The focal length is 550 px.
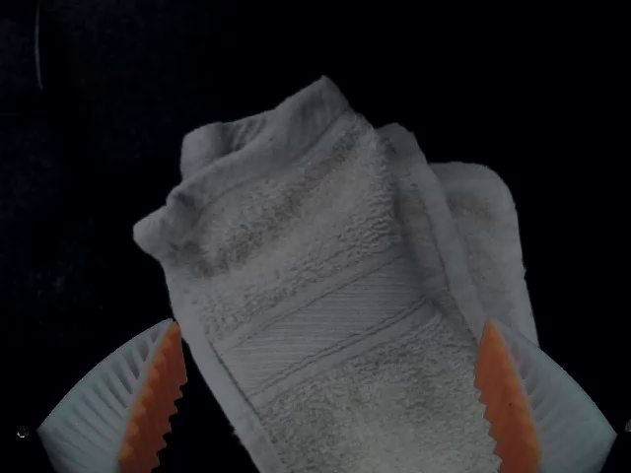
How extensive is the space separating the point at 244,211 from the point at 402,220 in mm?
55

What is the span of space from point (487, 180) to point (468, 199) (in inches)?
0.55

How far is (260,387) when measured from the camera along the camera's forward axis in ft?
0.600

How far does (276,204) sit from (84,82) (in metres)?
0.151

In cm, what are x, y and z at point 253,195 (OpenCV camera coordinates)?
(-2.4, -1.7, 18.6)

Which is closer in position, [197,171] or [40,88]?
[197,171]

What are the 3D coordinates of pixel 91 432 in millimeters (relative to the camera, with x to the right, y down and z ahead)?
(-47, 38, 95)

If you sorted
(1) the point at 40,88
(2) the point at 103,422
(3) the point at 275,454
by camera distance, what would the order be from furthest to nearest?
(1) the point at 40,88 > (3) the point at 275,454 > (2) the point at 103,422

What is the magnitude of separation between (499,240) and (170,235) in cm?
13.6

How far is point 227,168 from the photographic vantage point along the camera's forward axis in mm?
181

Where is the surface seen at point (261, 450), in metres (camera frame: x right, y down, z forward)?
(-0.022, 0.073, 0.181)

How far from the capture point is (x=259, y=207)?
0.186m

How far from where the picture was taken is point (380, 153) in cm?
18.5

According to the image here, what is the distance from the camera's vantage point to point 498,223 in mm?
226

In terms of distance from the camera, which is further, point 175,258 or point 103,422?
point 175,258

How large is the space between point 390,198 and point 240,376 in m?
0.081

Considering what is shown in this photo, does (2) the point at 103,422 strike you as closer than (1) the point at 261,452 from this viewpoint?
Yes

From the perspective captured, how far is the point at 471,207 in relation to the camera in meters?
0.224

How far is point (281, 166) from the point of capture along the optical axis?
7.34 inches

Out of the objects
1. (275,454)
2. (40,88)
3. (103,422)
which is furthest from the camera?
(40,88)

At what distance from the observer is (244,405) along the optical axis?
183 mm

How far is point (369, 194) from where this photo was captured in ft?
0.602

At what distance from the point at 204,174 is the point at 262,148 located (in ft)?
0.071
